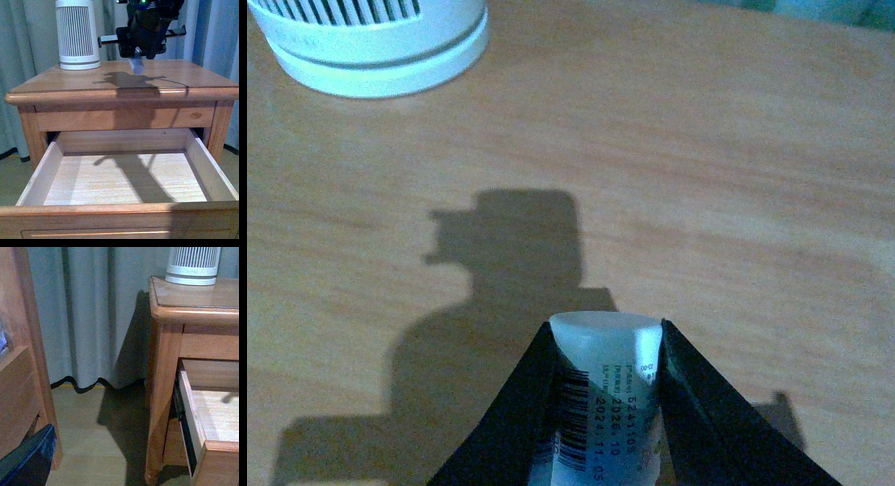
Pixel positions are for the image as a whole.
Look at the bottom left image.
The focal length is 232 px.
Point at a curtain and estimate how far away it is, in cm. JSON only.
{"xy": [87, 313], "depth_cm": 82.9}
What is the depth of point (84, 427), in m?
0.830
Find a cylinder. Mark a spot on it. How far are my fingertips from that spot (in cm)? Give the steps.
Where the fingertips would meet: at (146, 434), depth ~ 10.2 cm
Cylinder: at (193, 261), depth ~ 53.6 cm
Forward = object depth - fingertip depth = 53.6 - 10.2 = 43.4 cm
Right of the fingertips ~ 14.8 cm
Down from the fingertips ~ -31.3 cm
Distance = sqrt(forward**2 + right**2 + down**2) = sqrt(43.4**2 + 14.8**2 + (-31.3)**2) = 55.5 cm
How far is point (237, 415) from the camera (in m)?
0.391
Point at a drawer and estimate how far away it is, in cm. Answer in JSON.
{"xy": [196, 428], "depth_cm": 26.8}
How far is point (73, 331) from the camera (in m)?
0.905
